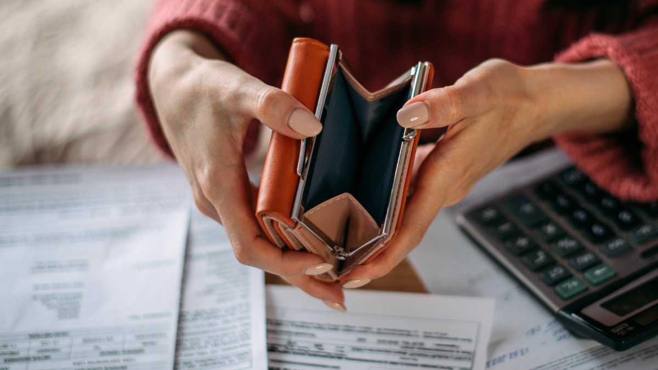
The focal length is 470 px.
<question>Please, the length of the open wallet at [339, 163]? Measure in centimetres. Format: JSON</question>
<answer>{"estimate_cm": 10.0}</answer>
